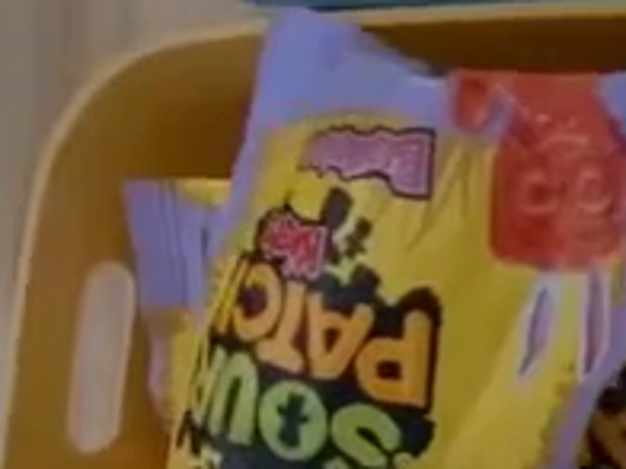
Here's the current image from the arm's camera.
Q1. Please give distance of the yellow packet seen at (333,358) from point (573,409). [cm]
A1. Around 2.8 cm, point to point.

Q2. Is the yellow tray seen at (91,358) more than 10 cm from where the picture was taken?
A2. yep

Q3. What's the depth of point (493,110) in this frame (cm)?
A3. Roughly 11.2 cm.

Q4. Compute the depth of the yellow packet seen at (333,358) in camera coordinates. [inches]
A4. It's about 4.5 in away.

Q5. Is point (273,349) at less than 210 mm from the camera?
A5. yep

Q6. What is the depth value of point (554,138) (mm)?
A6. It's 107 mm away.

